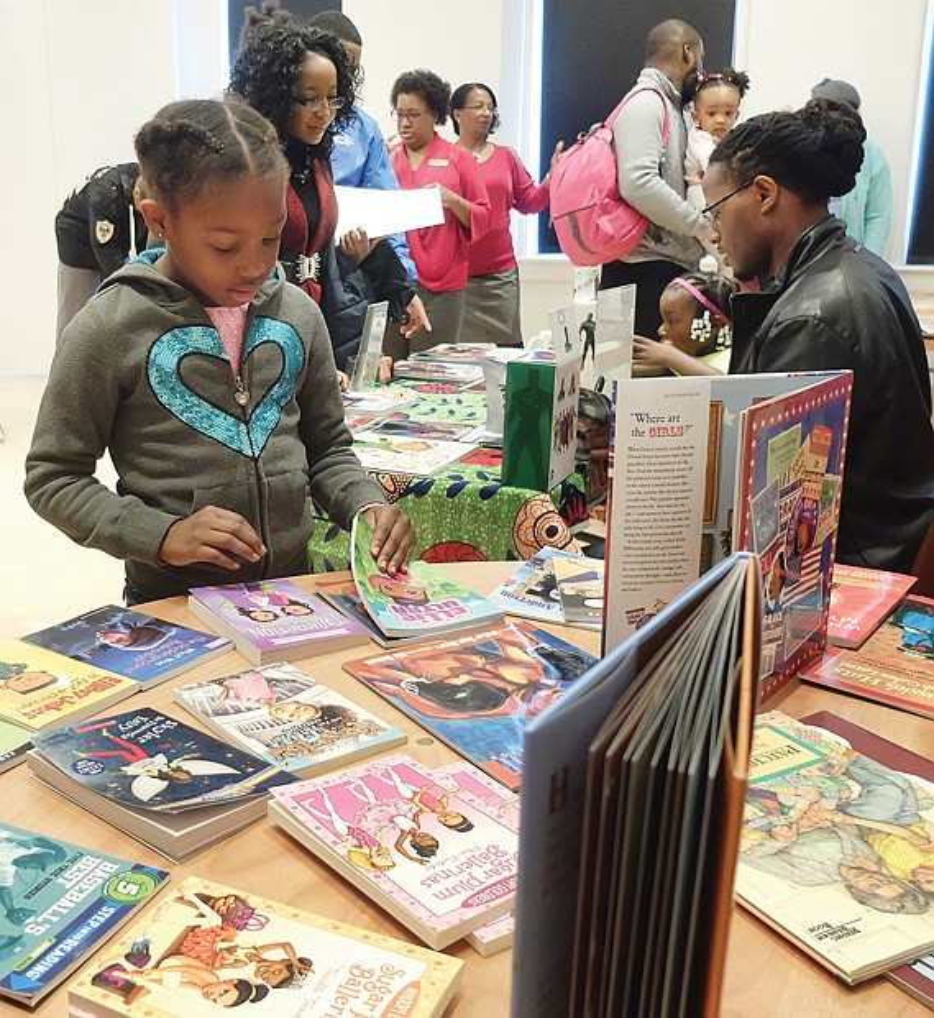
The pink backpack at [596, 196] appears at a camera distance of 3.87 metres.
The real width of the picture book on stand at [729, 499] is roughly 0.24 metres.
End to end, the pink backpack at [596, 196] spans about 0.42 metres.
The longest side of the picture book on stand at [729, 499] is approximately 0.35 metres.
